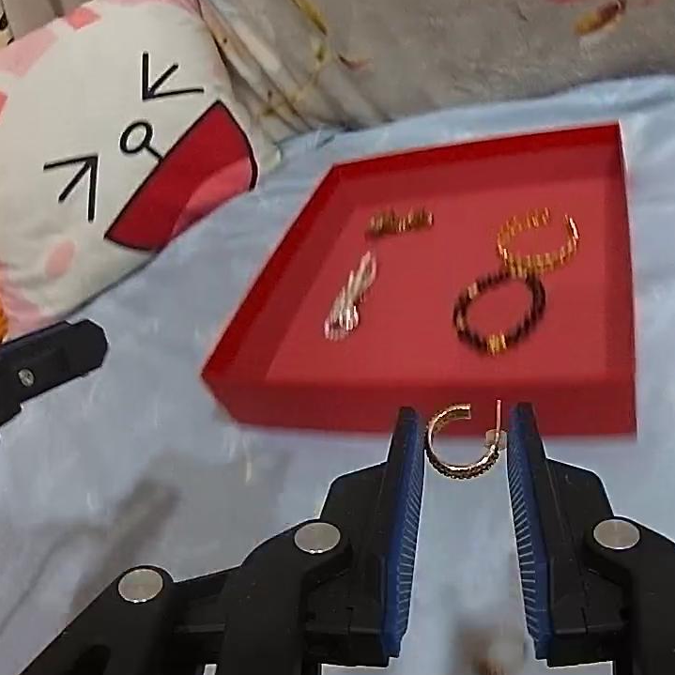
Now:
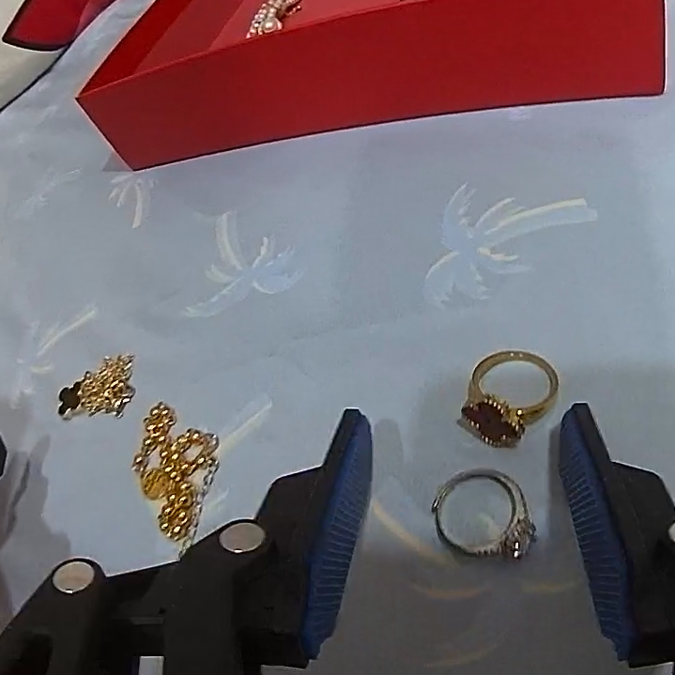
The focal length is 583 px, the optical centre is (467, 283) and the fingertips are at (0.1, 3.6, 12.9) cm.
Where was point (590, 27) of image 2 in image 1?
[582, 403]
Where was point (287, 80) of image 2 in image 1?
[366, 405]
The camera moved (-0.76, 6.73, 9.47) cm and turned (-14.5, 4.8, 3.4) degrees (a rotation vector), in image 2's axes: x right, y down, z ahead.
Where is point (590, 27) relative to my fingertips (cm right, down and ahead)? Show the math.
Same point in image 1: (582, 403)
Lens distortion: too large to triangulate
Depth by eye ≈ 17.1 cm
Right of the camera ≈ 3.9 cm
Down from the camera ≈ -8.2 cm
From the fingertips = (right, down, depth) − fingertips = (3.9, -8.2, 17.1) − (0.1, 3.6, 12.9) = (3.8, -11.8, 4.2) cm
Between the fingers? no
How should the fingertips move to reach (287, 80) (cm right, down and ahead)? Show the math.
Same point in image 1: (366, 405)
Lens distortion: too large to triangulate
Depth by eye ≈ 19.7 cm
Right of the camera ≈ -6.6 cm
Down from the camera ≈ -7.4 cm
From the fingertips = (right, down, depth) − fingertips = (-6.6, -7.4, 19.7) − (0.1, 3.6, 12.9) = (-6.7, -11.0, 6.8) cm
Between the fingers? no
